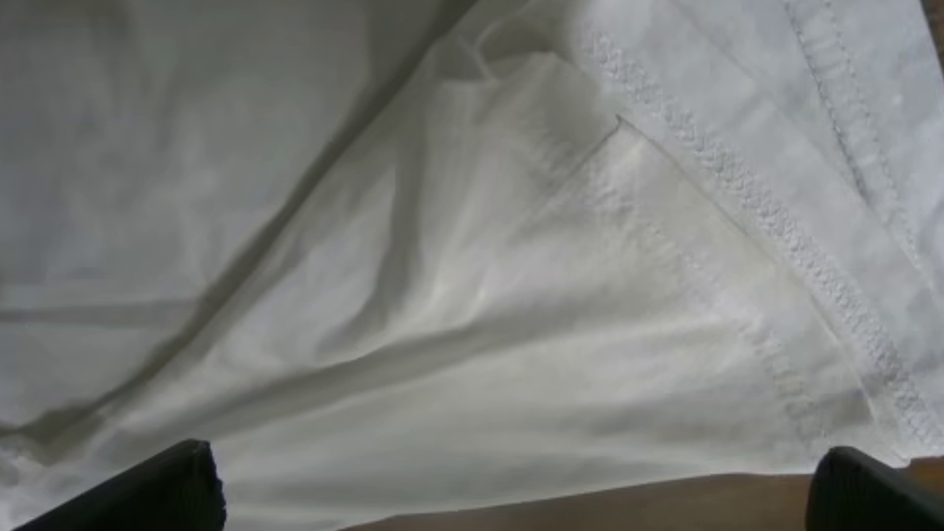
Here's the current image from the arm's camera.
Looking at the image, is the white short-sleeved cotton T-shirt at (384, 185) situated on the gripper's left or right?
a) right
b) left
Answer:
b
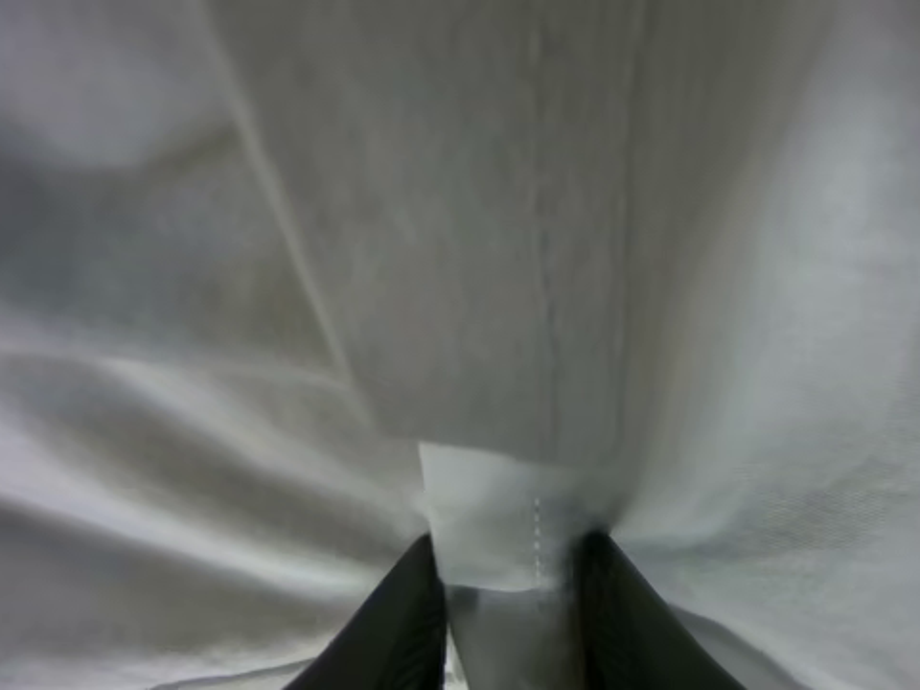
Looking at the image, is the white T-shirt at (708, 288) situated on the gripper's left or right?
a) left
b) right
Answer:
b
